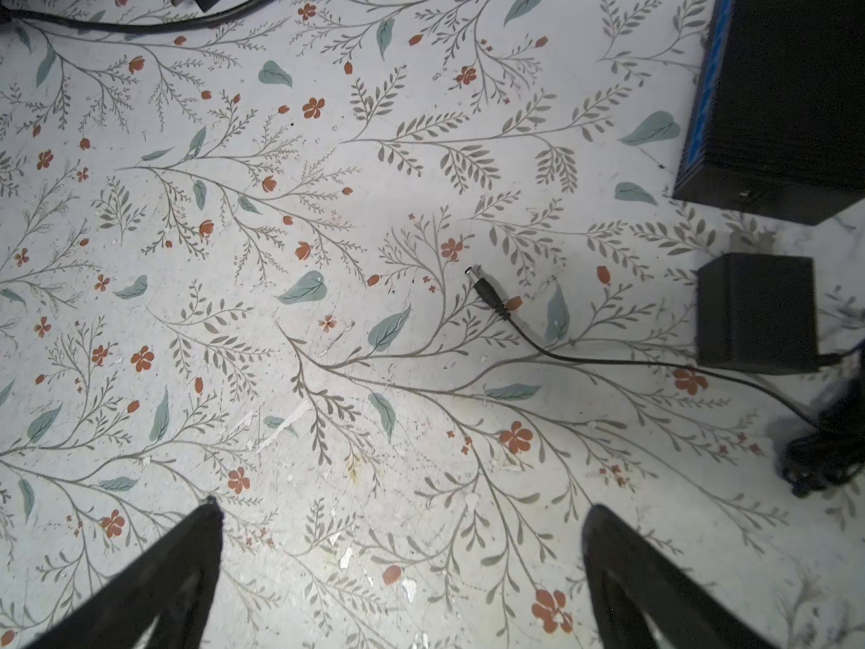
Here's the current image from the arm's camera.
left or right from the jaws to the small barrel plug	right
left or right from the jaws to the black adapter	right
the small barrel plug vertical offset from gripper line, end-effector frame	up 0.7 centimeters
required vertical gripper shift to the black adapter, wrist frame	up 1.6 centimeters
